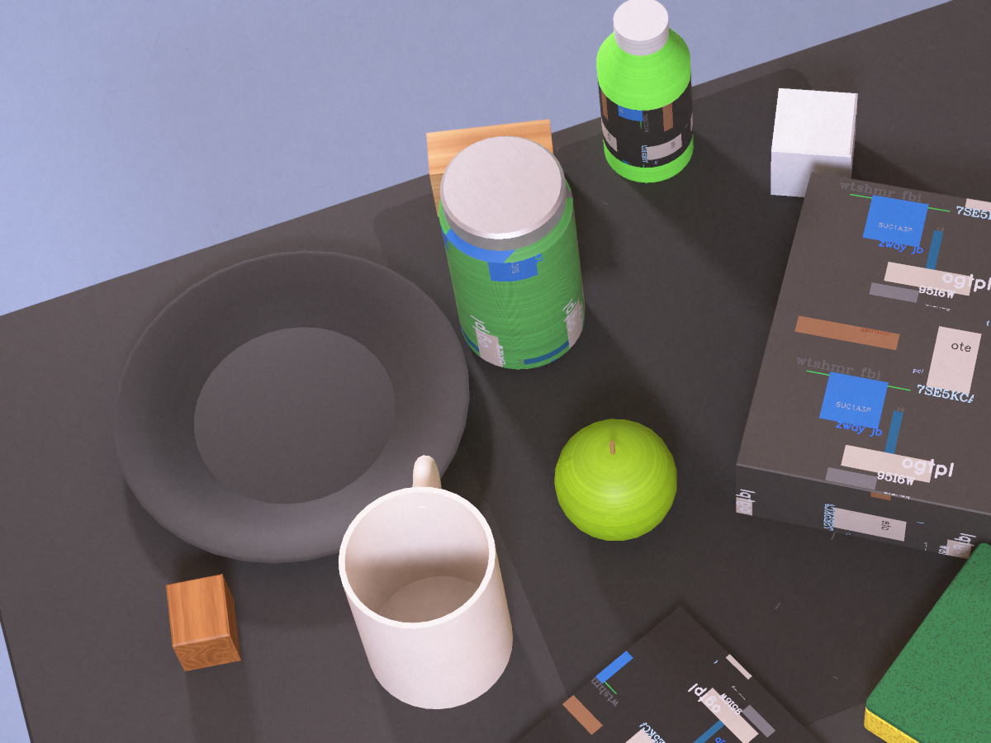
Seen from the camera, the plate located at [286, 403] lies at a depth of 1.33 m.
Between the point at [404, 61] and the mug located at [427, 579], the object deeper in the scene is the point at [404, 61].
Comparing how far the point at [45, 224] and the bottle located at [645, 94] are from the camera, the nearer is the bottle located at [645, 94].
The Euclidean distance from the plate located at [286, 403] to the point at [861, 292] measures 0.32 m.
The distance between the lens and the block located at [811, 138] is 1.34 m.
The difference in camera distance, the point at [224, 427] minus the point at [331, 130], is -1.18 m.
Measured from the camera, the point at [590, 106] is 2.49 m away.
